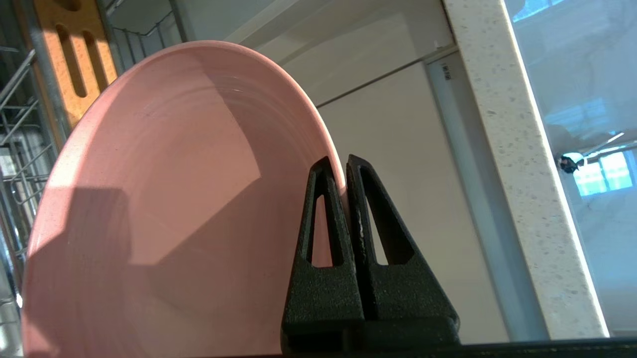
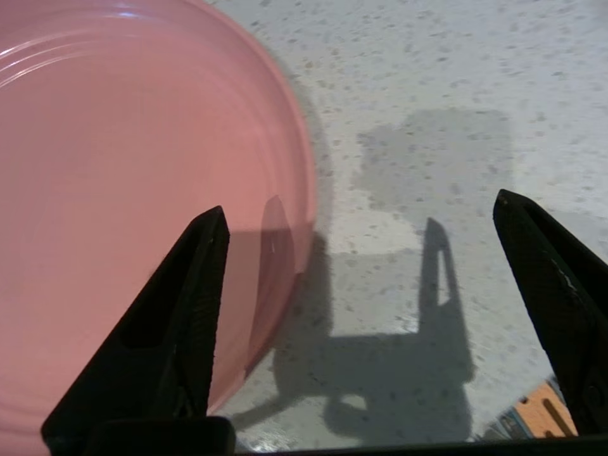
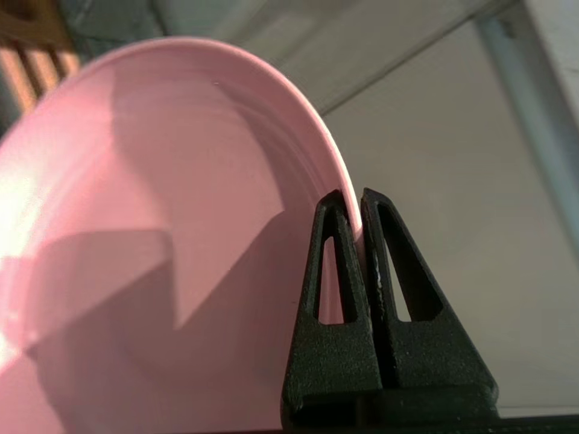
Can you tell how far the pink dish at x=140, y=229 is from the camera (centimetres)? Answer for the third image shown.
About 19.4 centimeters.
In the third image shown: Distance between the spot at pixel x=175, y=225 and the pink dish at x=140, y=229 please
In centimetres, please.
About 2.0 centimeters.
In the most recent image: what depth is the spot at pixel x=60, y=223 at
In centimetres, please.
About 19.7 centimeters.
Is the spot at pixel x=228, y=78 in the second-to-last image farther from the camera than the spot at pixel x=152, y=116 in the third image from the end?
Yes.
